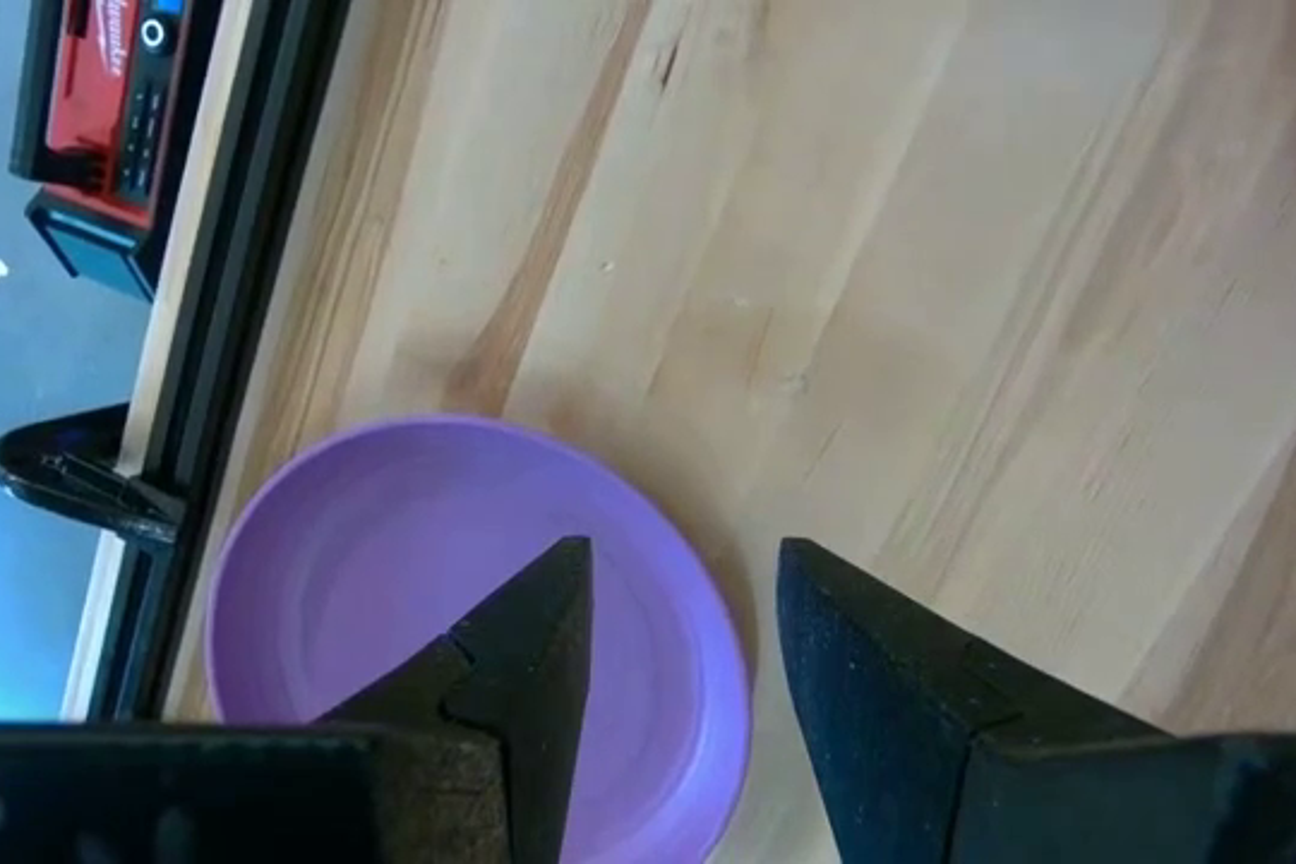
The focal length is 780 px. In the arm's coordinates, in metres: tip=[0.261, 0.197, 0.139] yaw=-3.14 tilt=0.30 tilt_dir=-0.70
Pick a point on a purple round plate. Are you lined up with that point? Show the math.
Purple round plate: pixel (414, 512)
Spot straight below the gripper: (764, 427)
Offset right in the image ≈ -0.123 m
Offset up in the image ≈ -0.034 m
Image right, in the arm's axes = (cos(yaw), sin(yaw)) = (cos(-3.14), sin(-3.14)) = (-1.000, -0.002)
Image up, in the arm's axes = (-sin(yaw), cos(yaw)) = (0.002, -1.000)
Move = offset right × image right + offset up × image up = -0.123 × (-1.000, -0.002) + (-0.034) × (0.002, -1.000) = (0.123, 0.034) m
Goal = tip + move = (0.261, 0.197) + (0.123, 0.034) = (0.384, 0.231) m
Length of the move = √(0.123² + 0.034²) = 0.128 m
Lined up (within 0.02 m)? 0.128 ≥ 0.02, so no
